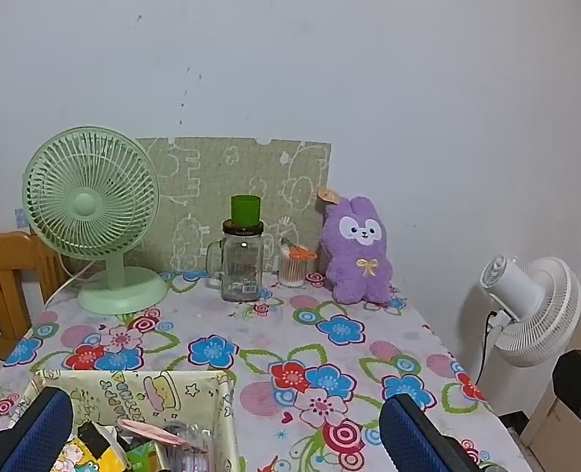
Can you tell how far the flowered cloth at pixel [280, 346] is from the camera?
It's about 54.1cm away.
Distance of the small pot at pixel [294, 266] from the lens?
Approximately 72.5cm.
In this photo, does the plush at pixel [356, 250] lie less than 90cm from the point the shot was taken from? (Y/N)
Y
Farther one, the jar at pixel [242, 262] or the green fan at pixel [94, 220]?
Probably the jar.
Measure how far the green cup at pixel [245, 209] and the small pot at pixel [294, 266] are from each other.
Best guess: 16.6cm.
